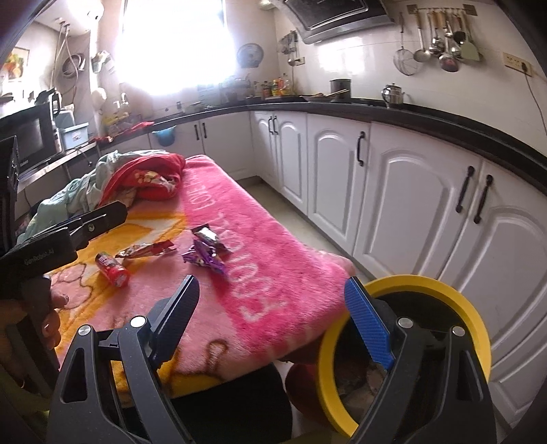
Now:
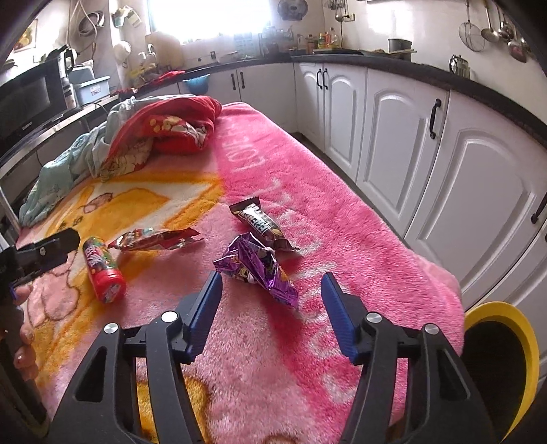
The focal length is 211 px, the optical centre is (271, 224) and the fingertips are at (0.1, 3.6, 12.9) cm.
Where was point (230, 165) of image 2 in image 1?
[192, 206]
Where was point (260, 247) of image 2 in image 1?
[207, 246]
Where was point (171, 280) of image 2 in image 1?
[158, 272]
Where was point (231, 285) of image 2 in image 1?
[191, 267]
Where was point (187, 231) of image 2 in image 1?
[167, 242]
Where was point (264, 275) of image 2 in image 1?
[209, 258]
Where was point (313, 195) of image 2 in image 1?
[243, 220]
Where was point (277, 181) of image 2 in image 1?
[221, 214]
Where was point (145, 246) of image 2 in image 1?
[141, 253]
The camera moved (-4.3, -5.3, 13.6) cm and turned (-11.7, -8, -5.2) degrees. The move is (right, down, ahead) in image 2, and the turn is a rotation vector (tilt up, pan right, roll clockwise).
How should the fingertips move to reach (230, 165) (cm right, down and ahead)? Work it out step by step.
Same point in image 1: (192, 206)
Lens distortion: small
Corrected for the turn = (192, 206) rotated by (11.7, 8, 5.2) degrees = (226, 157)
Parallax in y = 157 − 165 = -8 px, too small to triangulate
Estimated depth ≈ 30.0 cm
Right of the camera ≈ -6.2 cm
Down from the camera ≈ -8.8 cm
Offset = (right, down, depth) − fingertips = (-6.2, -8.8, 30.0) − (0.1, 3.6, 12.9) = (-6.3, -12.4, 17.1) cm
Would the fingertips close on that exact spot? no
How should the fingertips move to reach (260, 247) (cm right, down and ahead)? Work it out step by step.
Same point in image 1: (207, 246)
Lens distortion: small
Corrected for the turn = (207, 246) rotated by (11.7, 8, 5.2) degrees = (238, 198)
Parallax in y = 198 − 247 = -49 px
Pixels from centre = 198 − 224 = -26 px
Depth = (focal length × move down − pixels from centre × move ahead) / parallax = (211 × (-5.3) − (-26) × 13.6) / (-49) = (-1118.3 − (-353.6)) / (-49) = -764.7 / (-49) = 15.6 cm
Right of the camera = (x − centre x) × depth / focal length = (260 − 271) × 15.6 / 211 = -0.8 cm
Down from the camera = (y − centre y) × depth / focal length = (247 − 224) × 15.6 / 211 = 1.7 cm
Offset = (right, down, depth) − fingertips = (-0.8, 1.7, 15.6) − (0.1, 3.6, 12.9) = (-0.9, -1.9, 2.7) cm
Would the fingertips close on that exact spot? no
